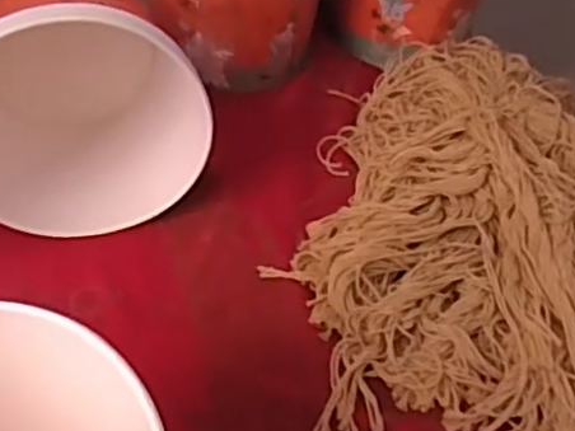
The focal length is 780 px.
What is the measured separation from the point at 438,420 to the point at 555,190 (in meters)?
0.171

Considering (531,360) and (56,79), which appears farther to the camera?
(56,79)

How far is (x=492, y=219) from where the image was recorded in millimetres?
526

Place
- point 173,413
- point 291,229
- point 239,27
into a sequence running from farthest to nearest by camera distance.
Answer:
point 239,27 → point 291,229 → point 173,413

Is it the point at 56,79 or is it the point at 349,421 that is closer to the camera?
the point at 349,421

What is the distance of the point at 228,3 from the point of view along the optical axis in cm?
61.4

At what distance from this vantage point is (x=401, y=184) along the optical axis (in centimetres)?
53.5

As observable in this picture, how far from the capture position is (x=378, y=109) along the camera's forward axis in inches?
23.82

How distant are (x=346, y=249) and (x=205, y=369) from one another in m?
0.123

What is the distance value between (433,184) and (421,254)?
5.5 centimetres

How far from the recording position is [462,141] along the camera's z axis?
0.548 m

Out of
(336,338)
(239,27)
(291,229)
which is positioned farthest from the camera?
(239,27)

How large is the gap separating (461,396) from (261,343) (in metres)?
0.127

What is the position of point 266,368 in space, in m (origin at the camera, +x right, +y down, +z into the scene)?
(-0.012, 0.093, 0.476)

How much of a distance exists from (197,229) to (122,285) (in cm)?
7.1

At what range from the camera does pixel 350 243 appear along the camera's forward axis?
52.2 centimetres

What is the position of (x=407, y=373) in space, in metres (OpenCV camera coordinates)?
(0.073, 0.095, 0.466)

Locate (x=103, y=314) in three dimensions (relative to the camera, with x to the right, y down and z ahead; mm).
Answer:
(-116, 63, 498)

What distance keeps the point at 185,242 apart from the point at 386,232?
14.3 centimetres

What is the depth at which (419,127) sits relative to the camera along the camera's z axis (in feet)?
1.863

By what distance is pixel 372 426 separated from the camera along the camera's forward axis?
447 millimetres

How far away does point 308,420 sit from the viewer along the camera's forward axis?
1.477 feet

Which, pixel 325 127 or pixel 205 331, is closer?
pixel 205 331
